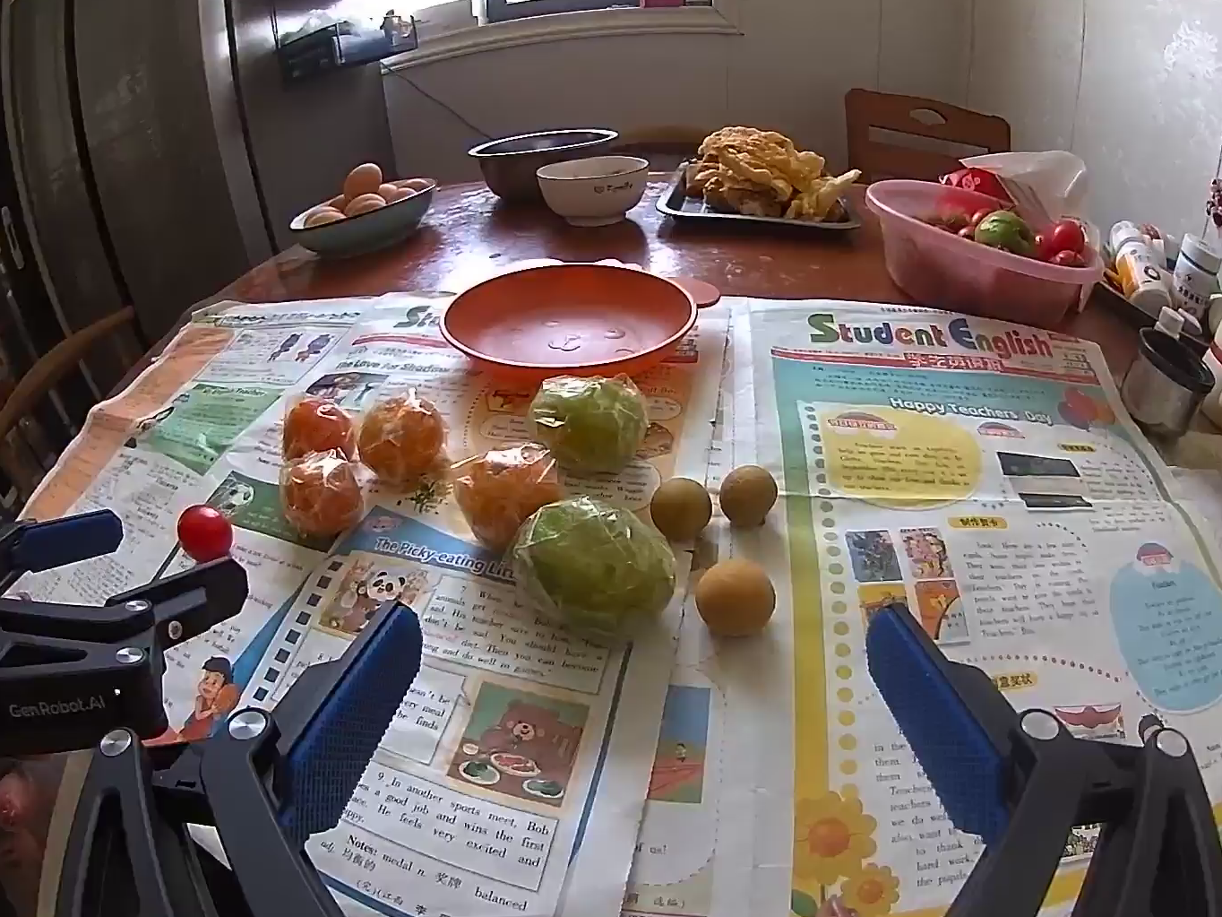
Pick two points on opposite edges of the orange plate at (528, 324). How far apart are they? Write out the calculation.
Physical span ~ 15.2 cm
Edge pixels: (443, 334), (696, 309)
Apparent span = sqrt((696 - 443)**2 + (334 - 309)**2) = 254 px
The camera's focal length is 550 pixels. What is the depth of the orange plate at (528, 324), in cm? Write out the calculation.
Depth = focal length * physical span / apparent span = 550 * 15.2 / 254 = 32.9 cm
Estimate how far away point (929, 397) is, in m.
0.285
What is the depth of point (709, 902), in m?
0.114
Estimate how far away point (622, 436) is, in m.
0.226
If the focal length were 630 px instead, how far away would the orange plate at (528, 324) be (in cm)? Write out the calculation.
Depth = focal length * physical span / apparent span = 630 * 15.2 / 254 = 37.7 cm
